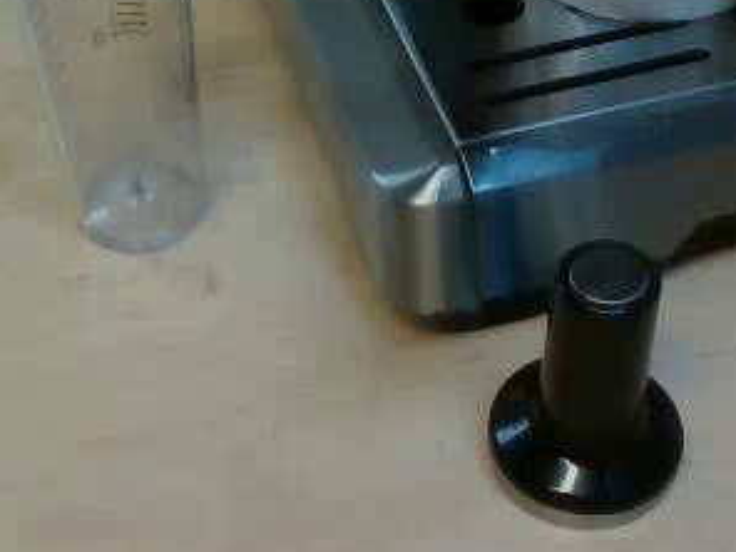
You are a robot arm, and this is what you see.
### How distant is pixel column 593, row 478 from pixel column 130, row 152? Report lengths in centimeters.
15.6 cm

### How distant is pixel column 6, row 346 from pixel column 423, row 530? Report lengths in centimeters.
13.3 cm

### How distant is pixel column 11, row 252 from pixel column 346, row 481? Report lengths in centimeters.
13.3 cm

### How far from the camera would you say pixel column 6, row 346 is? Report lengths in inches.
16.8 in

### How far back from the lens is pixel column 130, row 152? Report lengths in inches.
16.7 in

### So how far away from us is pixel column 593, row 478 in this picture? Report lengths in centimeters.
38.1 cm

